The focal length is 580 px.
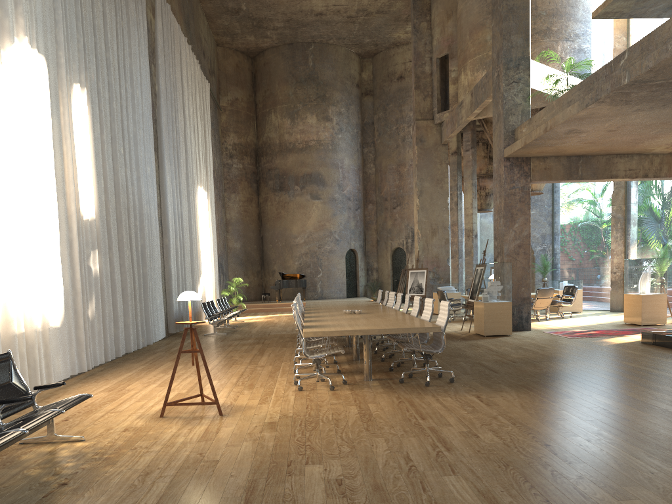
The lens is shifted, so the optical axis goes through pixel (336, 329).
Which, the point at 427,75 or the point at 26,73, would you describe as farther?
the point at 427,75

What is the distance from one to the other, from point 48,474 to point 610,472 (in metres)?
3.99

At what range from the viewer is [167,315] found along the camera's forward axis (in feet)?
47.8

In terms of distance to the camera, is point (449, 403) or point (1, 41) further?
point (1, 41)

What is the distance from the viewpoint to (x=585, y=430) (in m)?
4.94

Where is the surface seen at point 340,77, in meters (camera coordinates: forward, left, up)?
(25.77, -0.22, 11.30)

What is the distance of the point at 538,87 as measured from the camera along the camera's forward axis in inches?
550

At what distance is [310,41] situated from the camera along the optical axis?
2508 cm

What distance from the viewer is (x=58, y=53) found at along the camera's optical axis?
8.22m

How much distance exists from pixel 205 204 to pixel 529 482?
58.6ft

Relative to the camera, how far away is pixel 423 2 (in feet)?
62.6

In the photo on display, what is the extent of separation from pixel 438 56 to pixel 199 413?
1689 centimetres

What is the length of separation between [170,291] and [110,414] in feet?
28.7

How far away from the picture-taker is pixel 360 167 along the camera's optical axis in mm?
27133

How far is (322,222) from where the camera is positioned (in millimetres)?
25908

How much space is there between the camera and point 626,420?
5182 millimetres

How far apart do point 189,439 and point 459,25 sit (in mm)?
16376

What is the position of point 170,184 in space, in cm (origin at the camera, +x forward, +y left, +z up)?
(1462, 420, 370)

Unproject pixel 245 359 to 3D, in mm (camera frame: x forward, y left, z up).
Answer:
(10005, 1577, -508)

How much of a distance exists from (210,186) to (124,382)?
46.9ft

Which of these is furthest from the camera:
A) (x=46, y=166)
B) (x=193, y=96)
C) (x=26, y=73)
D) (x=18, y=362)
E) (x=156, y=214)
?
(x=193, y=96)

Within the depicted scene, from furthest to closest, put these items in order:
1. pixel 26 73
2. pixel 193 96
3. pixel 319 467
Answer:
pixel 193 96 → pixel 26 73 → pixel 319 467

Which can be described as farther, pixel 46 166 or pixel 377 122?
pixel 377 122
